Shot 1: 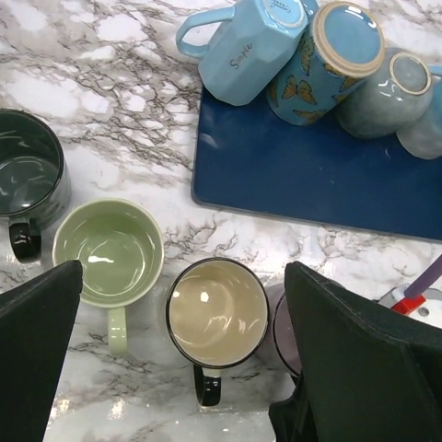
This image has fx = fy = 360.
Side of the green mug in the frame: left.
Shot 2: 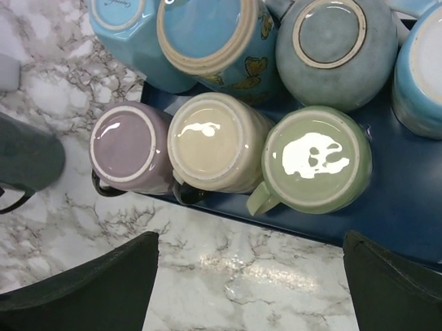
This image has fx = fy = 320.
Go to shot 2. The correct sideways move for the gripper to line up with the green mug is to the right.
